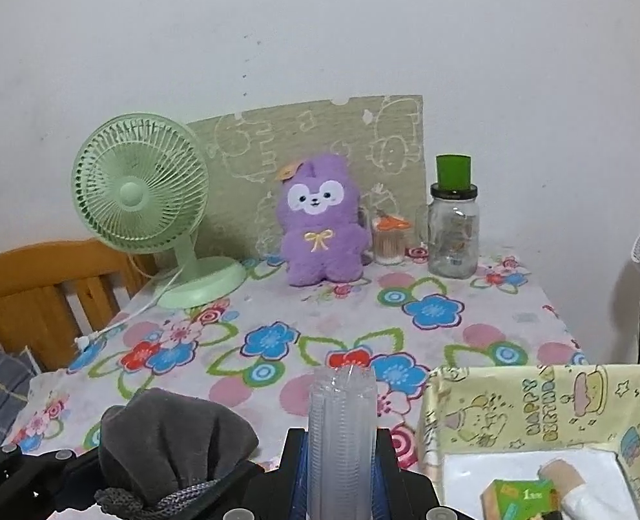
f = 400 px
Along the camera's viewing axis, the flowered tablecloth at x=276, y=345 is 49.1 centimetres out.
From the viewpoint of this photo, pixel x=142, y=332 is 56.9 centimetres away.
Seen from the camera, pixel x=557, y=502 lies at a depth of 20.5 centimetres.
A string stretched from the flowered tablecloth at x=276, y=345 to pixel x=104, y=280 would measure 55.3 centimetres.
In camera coordinates, pixel x=104, y=280 has a depth of 81.9 centimetres.
Checking pixel x=410, y=365 against pixel x=236, y=223, the one with less depth is pixel x=410, y=365.
Of pixel x=141, y=94 and pixel x=150, y=484, the camera is farther from pixel x=141, y=94.
Pixel x=150, y=484 and pixel x=142, y=332 sit about 51.6 centimetres from each other.
